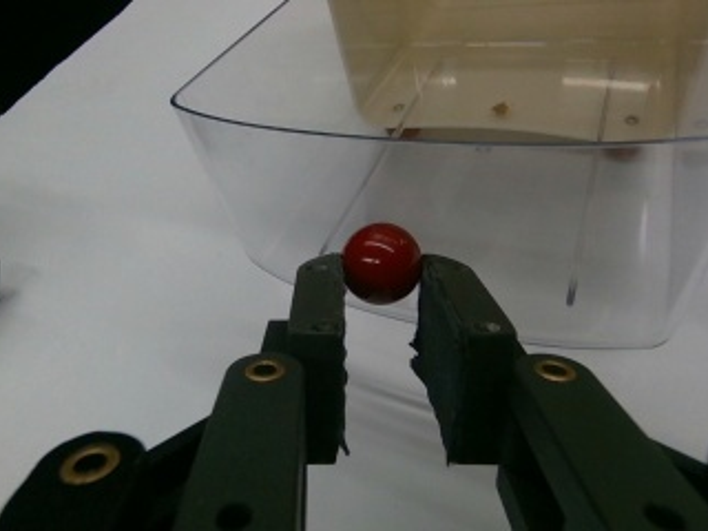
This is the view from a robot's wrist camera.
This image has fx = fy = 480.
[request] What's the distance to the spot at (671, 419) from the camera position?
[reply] 0.137 m
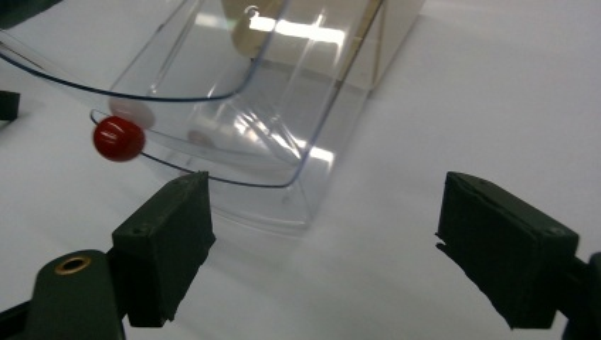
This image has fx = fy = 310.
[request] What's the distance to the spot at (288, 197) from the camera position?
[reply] 0.194 m
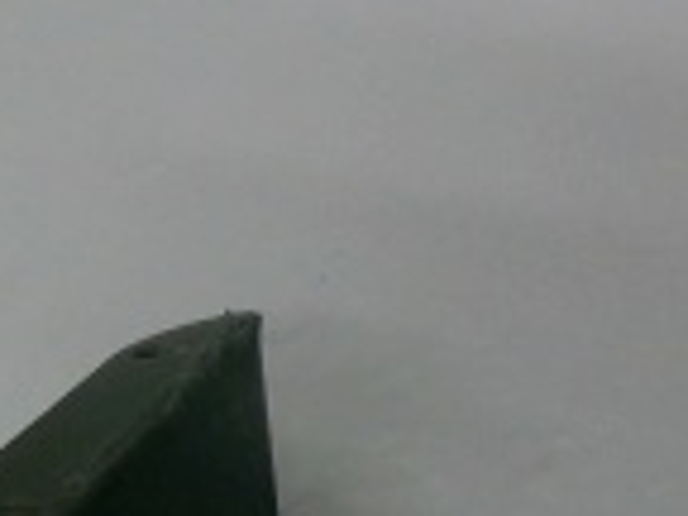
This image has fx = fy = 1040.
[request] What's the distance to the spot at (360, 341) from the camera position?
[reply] 0.134 m
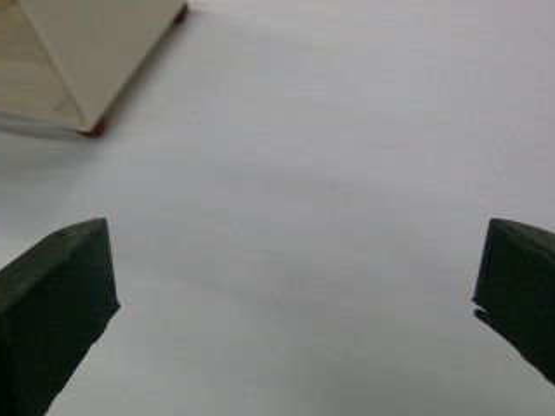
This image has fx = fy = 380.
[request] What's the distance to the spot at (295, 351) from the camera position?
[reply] 0.146 m
